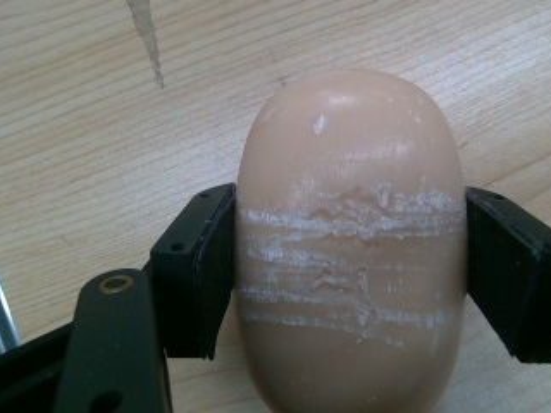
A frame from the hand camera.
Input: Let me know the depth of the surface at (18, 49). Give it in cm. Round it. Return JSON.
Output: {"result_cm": 13}
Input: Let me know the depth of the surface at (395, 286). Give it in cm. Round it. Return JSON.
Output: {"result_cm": 7}
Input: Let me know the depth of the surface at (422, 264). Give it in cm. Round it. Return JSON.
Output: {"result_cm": 7}
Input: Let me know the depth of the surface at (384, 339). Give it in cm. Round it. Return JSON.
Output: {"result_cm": 7}
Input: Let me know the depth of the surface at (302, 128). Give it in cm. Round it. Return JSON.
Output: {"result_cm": 8}
